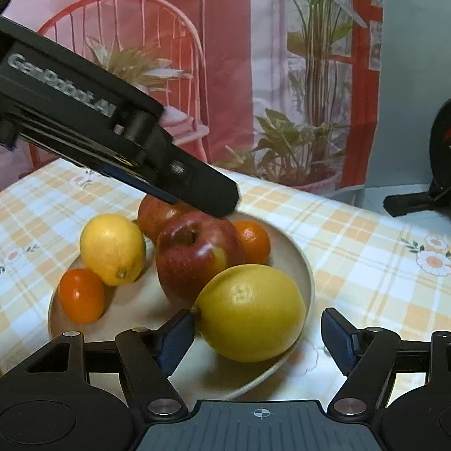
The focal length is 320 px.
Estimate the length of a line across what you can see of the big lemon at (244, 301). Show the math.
Real size: about 4.7 cm
Edges: (229, 267), (271, 358)
Size in pixels = sqrt((271 - 229)^2 + (358 - 267)^2) = 100 px
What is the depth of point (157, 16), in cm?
49.6
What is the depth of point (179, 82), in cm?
60.4
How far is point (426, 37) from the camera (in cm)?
97.1
